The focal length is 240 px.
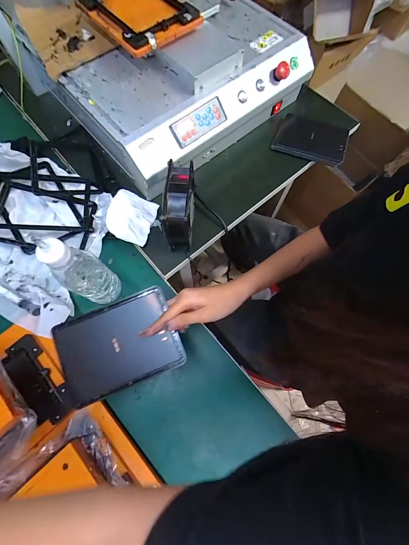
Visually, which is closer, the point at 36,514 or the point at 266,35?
the point at 36,514

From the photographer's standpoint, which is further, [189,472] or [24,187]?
[24,187]

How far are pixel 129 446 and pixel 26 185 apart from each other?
1.633 feet

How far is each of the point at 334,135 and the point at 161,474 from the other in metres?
0.74

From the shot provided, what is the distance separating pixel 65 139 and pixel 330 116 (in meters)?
0.63

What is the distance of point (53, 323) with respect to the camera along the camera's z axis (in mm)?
377

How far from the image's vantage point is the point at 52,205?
0.46m

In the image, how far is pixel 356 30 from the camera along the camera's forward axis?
1.32 m

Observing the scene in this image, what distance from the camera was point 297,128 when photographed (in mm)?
559

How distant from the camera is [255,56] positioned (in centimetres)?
46.6

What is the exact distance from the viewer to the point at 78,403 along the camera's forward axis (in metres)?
0.32

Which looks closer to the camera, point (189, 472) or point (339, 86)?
point (189, 472)

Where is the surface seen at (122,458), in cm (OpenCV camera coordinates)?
(-12.0, 27.2, 34.8)

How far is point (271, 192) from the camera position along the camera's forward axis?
511 millimetres

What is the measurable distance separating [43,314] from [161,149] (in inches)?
13.38

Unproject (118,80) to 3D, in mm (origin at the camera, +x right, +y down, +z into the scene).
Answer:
(-162, -361, 447)

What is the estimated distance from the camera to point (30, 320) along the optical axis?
0.41m

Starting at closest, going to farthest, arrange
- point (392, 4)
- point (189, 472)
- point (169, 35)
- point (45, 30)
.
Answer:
1. point (189, 472)
2. point (169, 35)
3. point (45, 30)
4. point (392, 4)

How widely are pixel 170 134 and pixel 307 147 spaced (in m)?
0.31

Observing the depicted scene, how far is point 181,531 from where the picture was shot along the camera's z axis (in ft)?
0.44

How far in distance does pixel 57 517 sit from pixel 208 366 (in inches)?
11.78

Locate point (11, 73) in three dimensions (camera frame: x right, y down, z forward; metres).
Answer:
(-0.499, -0.516, 0.618)

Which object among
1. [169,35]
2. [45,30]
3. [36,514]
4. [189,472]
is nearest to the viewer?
[36,514]
